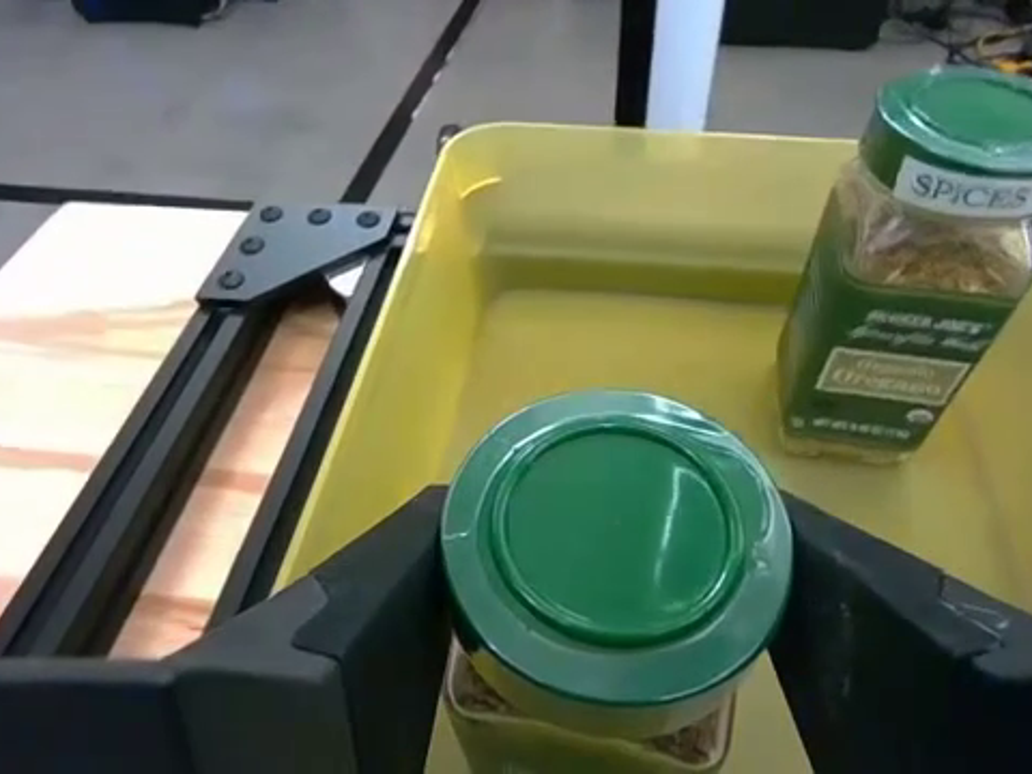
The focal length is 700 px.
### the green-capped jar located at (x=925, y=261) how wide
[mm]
48 mm

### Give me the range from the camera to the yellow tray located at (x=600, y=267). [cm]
25.8 cm

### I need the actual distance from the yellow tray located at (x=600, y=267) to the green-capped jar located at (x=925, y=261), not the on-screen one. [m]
0.122 m

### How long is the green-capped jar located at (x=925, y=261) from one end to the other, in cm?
10.7 cm

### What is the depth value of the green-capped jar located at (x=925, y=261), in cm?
15.5 cm

